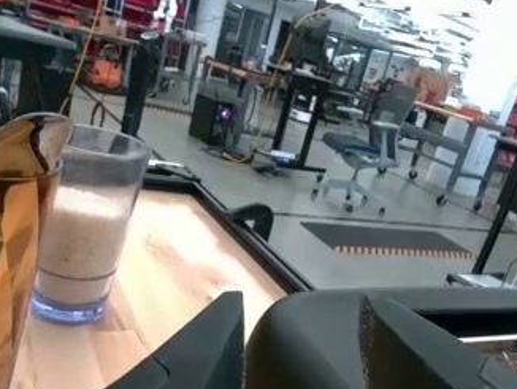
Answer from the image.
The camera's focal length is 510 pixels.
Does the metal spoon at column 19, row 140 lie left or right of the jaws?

Left.

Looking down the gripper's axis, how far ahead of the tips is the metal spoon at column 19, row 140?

6.2 inches.

